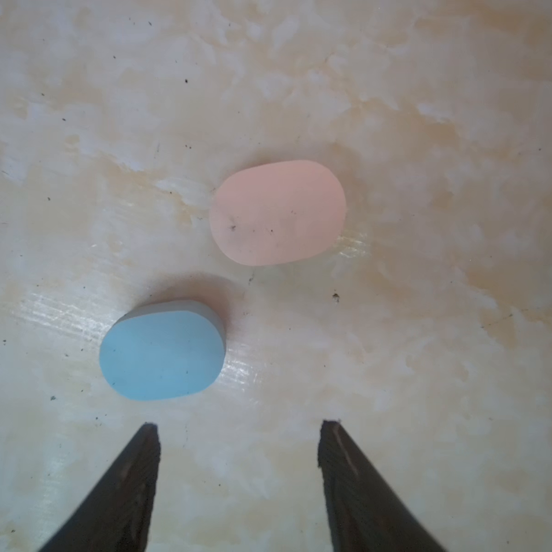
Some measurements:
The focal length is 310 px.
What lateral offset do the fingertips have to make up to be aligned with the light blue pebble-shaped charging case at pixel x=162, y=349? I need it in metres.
left 0.036
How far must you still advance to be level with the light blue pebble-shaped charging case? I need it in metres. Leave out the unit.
0.050
